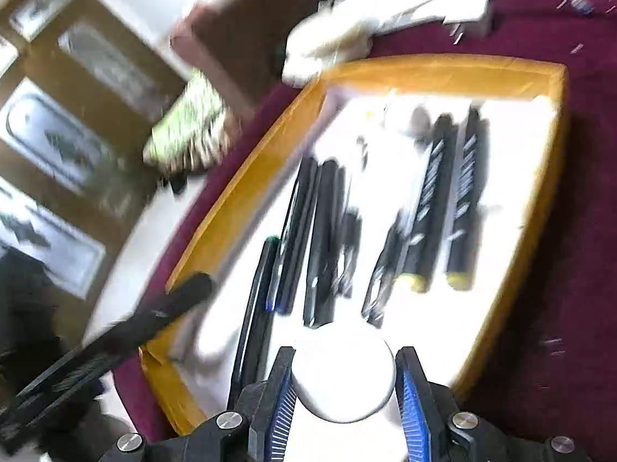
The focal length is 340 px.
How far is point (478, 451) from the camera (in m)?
0.06
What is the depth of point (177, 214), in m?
2.15
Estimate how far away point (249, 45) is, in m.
1.11
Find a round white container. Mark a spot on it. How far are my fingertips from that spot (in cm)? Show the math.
Where the fingertips would meet: at (344, 366), depth ≈ 12.9 cm
Round white container: at (342, 376), depth ≈ 10.0 cm
Ahead = object depth - fingertip depth = 10.0 - 12.9 = -2.9 cm
Right of the fingertips ≈ -0.1 cm
Down from the fingertips ≈ -0.5 cm
Distance = sqrt(ahead^2 + right^2 + down^2) = sqrt((-2.9)^2 + (-0.1)^2 + (-0.5)^2) = 2.9 cm
